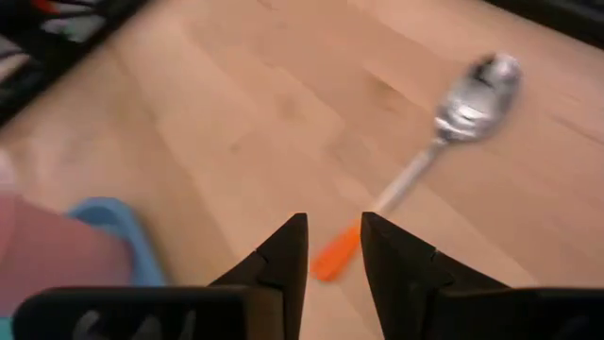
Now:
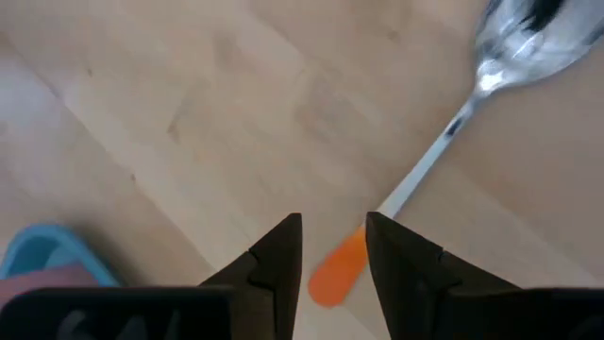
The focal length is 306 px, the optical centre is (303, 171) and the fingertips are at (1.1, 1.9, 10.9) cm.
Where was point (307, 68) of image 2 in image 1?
[338, 121]
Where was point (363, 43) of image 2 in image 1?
[373, 112]
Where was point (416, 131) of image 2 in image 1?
[401, 163]
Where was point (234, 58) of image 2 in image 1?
[291, 111]
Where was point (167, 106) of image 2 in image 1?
[234, 133]
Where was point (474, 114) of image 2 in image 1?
[438, 153]
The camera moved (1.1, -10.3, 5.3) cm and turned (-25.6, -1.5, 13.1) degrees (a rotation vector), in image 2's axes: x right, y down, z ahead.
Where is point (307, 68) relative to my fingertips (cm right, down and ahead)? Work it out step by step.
In image 1: (338, 121)
Lens distortion: small
Corrected for the turn = (338, 121) rotated by (25.6, 1.5, -13.1) degrees = (321, -51)
Shift in y = -51 - 68 = -119 px
Pixels from centre = -51 - 171 = -222 px
Depth = (focal length * move down - pixels from centre * move ahead) / shift = (306 * (-10.3) - (-222) * 5.3) / (-119) = (-3151.8 - (-1176.6)) / (-119) = -1975.2 / (-119) = 16.6 cm
Right of the camera = (x - centre x) * depth / focal length = (307 - 303) * 16.6 / 306 = 0.2 cm
Down from the camera = (y - centre y) * depth / focal length = (68 - 171) * 16.6 / 306 = -5.6 cm
Offset = (right, down, depth) - fingertips = (0.2, -5.6, 16.6) - (1.1, 1.9, 10.9) = (-0.9, -7.5, 5.7) cm
Between the fingers? no
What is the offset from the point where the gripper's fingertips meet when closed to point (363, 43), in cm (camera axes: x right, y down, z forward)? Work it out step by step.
In image 1: (373, 112)
Lens distortion: small
Corrected for the turn = (373, 112) rotated by (25.6, 1.5, -13.1) degrees = (362, -76)
Shift in y = -76 - 43 = -119 px
Pixels from centre = -76 - 171 = -247 px
Depth = (focal length * move down - pixels from centre * move ahead) / shift = (306 * (-10.3) - (-247) * 5.3) / (-119) = (-3151.8 - (-1309.1)) / (-119) = -1842.7 / (-119) = 15.5 cm
Right of the camera = (x - centre x) * depth / focal length = (363 - 303) * 15.5 / 306 = 3.0 cm
Down from the camera = (y - centre y) * depth / focal length = (43 - 171) * 15.5 / 306 = -6.5 cm
Offset = (right, down, depth) - fingertips = (3.0, -6.5, 15.5) - (1.1, 1.9, 10.9) = (1.9, -8.4, 4.6) cm
Between the fingers? no
